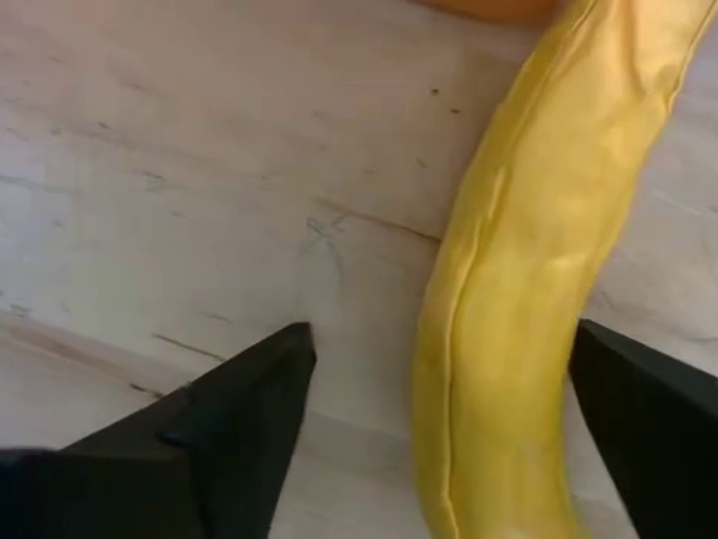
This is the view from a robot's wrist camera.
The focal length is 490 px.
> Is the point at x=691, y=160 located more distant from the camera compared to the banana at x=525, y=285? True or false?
True
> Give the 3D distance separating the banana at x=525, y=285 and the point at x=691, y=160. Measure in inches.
Estimated: 2.3 in.
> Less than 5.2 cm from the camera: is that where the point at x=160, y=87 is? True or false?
False
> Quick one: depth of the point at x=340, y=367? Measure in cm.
Somewhere near 11.6 cm.
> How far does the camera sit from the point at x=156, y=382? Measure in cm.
I'd say 11.9 cm.
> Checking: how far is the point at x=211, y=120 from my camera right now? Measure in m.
Close to 0.112 m.
